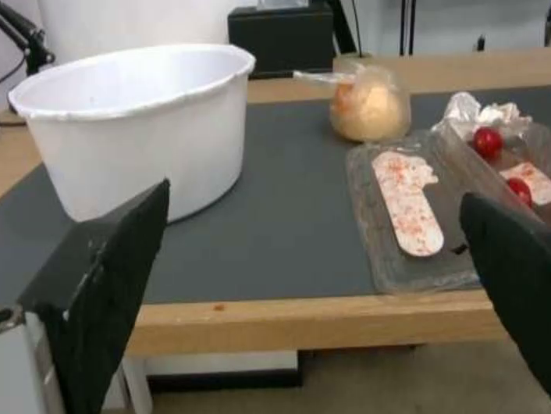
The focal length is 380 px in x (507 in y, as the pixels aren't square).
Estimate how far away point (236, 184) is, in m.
0.401
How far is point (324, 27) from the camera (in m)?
0.704
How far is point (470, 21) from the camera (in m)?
2.898
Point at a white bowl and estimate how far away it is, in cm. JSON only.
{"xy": [122, 122], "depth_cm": 28.0}
